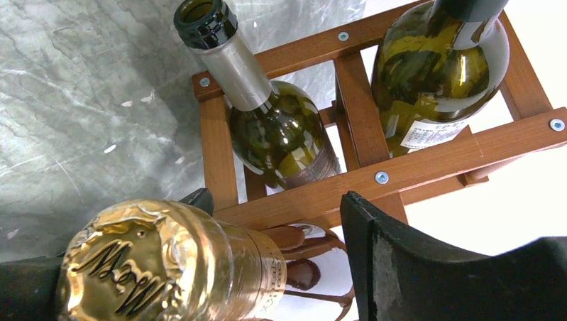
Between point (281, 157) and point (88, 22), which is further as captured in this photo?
point (281, 157)

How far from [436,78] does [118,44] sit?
0.567ft

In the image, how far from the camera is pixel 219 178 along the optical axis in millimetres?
207

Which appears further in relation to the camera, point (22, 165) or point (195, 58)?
point (195, 58)

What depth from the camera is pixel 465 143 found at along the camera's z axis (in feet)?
0.581

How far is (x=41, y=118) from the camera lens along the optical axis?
0.153 meters

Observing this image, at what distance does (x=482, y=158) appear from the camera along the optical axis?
0.174 m

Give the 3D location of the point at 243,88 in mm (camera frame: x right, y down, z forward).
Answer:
(-24, -43, 182)

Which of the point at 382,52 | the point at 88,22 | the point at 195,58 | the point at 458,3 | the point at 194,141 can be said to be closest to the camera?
the point at 458,3

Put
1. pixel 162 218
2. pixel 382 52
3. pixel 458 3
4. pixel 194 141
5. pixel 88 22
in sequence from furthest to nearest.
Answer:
pixel 194 141, pixel 382 52, pixel 88 22, pixel 458 3, pixel 162 218

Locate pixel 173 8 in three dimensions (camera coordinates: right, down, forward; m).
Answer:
(-0.067, -0.092, 0.185)

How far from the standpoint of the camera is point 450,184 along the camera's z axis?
28.4cm

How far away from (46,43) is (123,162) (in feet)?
0.306

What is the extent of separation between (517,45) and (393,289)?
199 millimetres

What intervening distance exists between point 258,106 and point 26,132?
122 millimetres

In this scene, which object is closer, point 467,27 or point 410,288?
point 410,288

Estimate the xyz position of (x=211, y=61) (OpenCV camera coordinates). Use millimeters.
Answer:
(-38, -52, 160)

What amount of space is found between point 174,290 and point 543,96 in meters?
0.226

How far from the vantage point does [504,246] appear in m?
0.496

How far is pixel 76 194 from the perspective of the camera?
7.63 inches

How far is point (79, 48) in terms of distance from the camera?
15.1 cm

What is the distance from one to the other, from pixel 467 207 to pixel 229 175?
479mm

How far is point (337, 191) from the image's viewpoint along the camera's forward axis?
0.602ft
